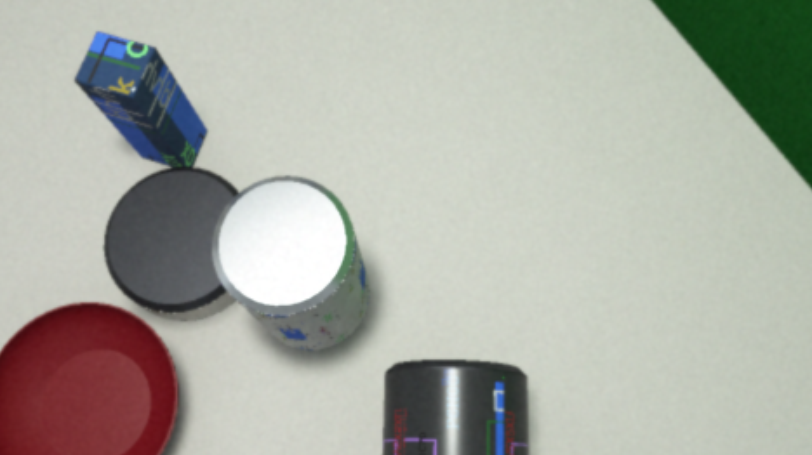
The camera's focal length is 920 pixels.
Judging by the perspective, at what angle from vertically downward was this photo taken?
15°
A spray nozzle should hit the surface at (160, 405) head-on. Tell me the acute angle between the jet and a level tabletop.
55°
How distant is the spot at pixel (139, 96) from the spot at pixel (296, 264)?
12 centimetres
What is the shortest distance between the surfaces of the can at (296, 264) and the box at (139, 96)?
7 centimetres
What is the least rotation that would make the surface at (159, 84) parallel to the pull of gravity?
0°
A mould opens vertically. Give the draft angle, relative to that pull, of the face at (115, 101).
0°
